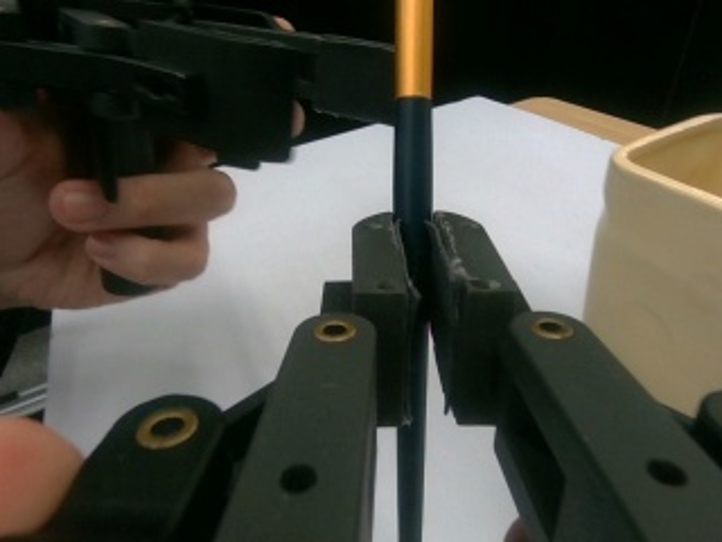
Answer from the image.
Depth reading at the surface at <145, 258>? Roughly is fine.

19 centimetres

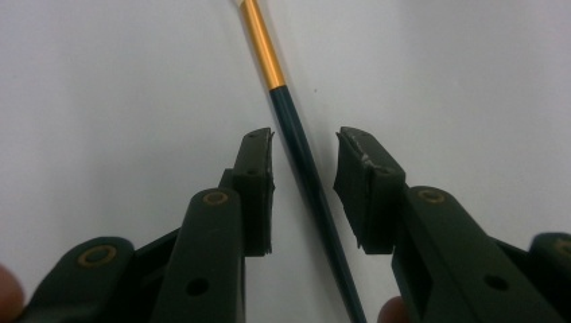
Depth reading at the brush at <296, 144>? Roughly is fine.

12 centimetres

